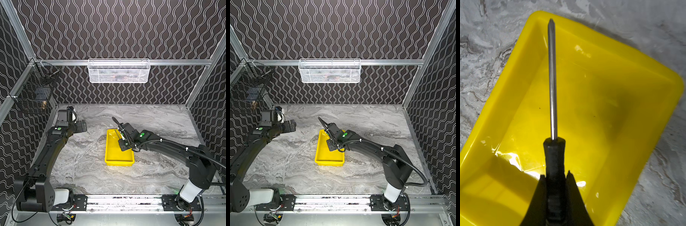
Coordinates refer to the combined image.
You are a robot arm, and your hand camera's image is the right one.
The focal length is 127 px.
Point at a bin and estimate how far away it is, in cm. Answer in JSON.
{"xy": [504, 94], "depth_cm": 15.8}
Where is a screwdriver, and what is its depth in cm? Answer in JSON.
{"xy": [553, 110], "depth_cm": 9.1}
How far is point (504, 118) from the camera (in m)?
0.190
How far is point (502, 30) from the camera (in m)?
0.236
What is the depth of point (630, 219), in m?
0.192
